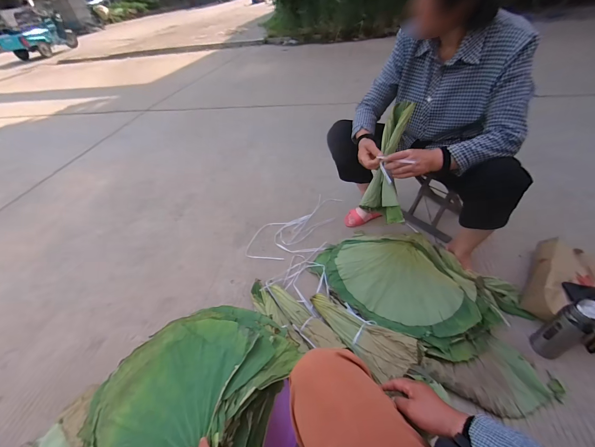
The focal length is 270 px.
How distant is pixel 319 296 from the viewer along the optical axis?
1.06m

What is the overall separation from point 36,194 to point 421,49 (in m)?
2.49

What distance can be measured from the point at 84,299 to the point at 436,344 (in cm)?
150.6

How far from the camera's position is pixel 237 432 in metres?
0.59

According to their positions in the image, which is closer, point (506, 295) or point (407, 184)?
point (506, 295)

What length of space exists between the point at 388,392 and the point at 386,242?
727 millimetres

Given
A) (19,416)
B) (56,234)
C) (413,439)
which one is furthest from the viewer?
(56,234)

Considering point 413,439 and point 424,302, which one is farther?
point 424,302

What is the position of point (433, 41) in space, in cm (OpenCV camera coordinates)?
(43.4, -57.9, 87.4)

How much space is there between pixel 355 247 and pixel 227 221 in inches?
28.52

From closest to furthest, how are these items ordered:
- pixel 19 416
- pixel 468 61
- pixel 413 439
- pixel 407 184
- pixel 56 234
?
pixel 413 439, pixel 468 61, pixel 19 416, pixel 407 184, pixel 56 234

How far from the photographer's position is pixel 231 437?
1.875 feet

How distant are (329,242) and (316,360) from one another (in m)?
0.82

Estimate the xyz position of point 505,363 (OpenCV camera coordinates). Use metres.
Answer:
(0.682, 0.460, 0.899)

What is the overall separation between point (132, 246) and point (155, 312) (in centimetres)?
50.7

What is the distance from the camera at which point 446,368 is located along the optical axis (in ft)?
2.85

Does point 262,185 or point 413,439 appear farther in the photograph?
point 262,185

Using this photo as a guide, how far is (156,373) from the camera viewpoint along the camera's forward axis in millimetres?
702

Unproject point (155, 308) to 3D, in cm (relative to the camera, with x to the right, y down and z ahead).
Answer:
(-61.1, 36.6, 118.3)

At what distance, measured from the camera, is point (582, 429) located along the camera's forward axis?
2.518 ft

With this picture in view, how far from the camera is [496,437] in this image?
40.8cm

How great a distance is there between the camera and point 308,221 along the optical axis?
4.889 feet

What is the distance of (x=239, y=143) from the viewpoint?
2.63 metres
